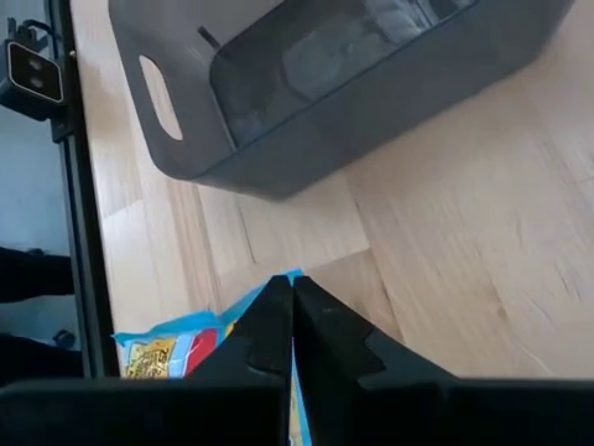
1. From the camera, how far is pixel (402, 47)? Roughly is fine. Don't use digits.
One hundred thirty-nine millimetres.
2. Which has the larger depth value, pixel (345, 72) or pixel (451, 353)?
Pixel (345, 72).
3. farther from camera: the packet located at (176, 354) or pixel (8, 58)?
Pixel (8, 58).
4. Tell me the distance from the viewpoint to pixel (521, 301). Roughly is fine. Don't use digits.
One hundred eighty-five millimetres.
5. What's the depth to pixel (428, 294)? Roughly is fine. Don't use digits.
Two hundred millimetres.
6. Give me the range from the camera to pixel (458, 197). Roughly is fine. Don't use digits.
Two hundred three millimetres.
7. Could you work out the distance between the packet located at (176, 354) and pixel (8, 58)? Roughly is fine. Don't use digits.
Two hundred sixty-seven millimetres.
